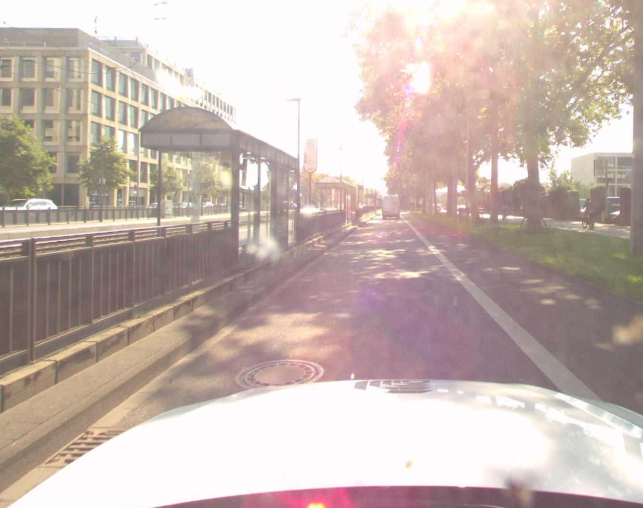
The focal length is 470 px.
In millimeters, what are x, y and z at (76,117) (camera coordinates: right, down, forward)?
(-28086, -15973, 57723)

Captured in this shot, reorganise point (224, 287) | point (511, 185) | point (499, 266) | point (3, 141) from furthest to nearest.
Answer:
point (511, 185) > point (3, 141) > point (499, 266) > point (224, 287)

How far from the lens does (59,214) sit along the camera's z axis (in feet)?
89.4

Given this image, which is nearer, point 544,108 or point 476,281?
point 476,281

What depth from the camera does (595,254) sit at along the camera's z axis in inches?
458

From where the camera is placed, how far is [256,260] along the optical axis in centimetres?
1019

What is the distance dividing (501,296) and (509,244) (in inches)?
298

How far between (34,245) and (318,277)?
13.0 metres

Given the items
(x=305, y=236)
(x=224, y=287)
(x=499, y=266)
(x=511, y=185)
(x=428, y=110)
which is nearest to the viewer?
(x=224, y=287)

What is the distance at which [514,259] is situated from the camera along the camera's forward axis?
38.8 ft

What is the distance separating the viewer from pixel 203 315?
631 cm

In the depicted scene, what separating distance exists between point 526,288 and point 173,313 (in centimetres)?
561

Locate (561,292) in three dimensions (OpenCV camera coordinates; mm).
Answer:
(3943, 638, 7282)

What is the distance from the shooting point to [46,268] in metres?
8.70

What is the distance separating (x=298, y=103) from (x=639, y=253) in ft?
35.8

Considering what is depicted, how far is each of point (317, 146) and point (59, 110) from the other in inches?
2032

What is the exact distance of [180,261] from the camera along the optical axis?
21.4 ft

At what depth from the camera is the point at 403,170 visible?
65560 mm

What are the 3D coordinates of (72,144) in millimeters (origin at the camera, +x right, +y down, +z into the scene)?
(-28656, -12887, 58392)

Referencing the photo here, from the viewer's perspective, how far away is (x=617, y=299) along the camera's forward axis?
6.50 m

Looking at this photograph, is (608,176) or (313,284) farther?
(608,176)

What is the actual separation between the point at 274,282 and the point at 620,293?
584 cm

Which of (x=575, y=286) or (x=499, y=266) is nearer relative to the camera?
(x=575, y=286)
